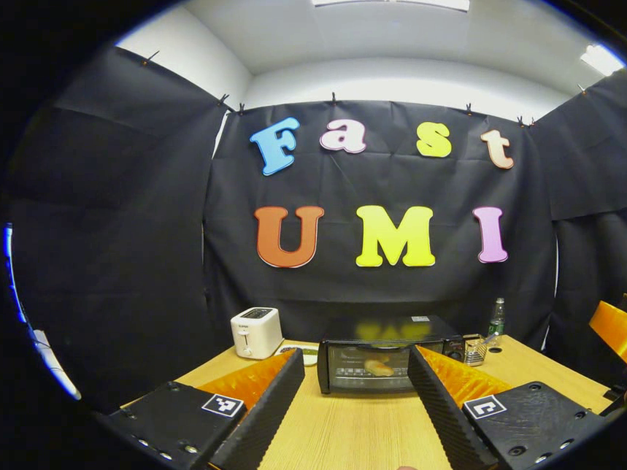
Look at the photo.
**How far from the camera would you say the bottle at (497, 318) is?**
0.535m

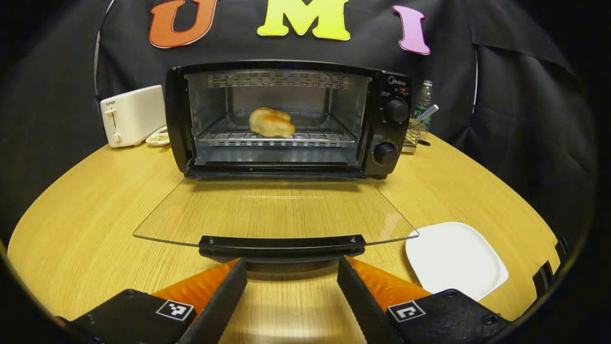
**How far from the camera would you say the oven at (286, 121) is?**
0.275m

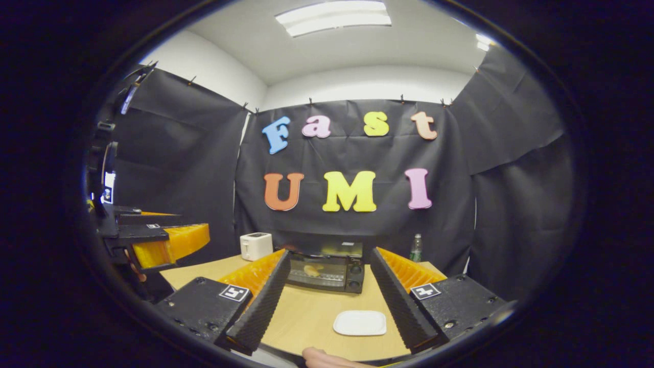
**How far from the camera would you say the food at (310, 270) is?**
0.580m

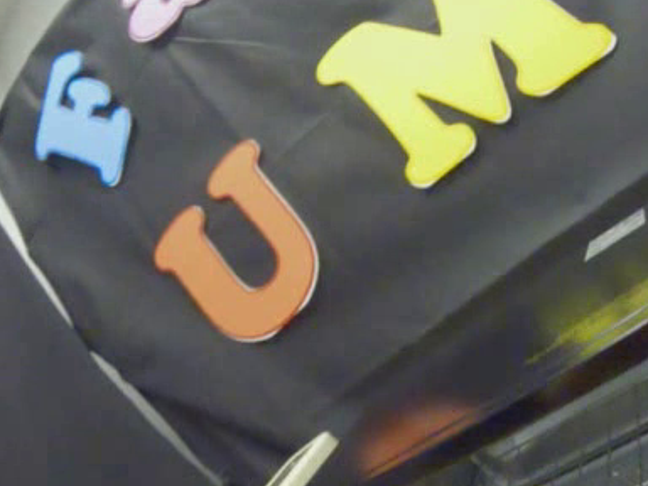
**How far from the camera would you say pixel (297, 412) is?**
0.893m

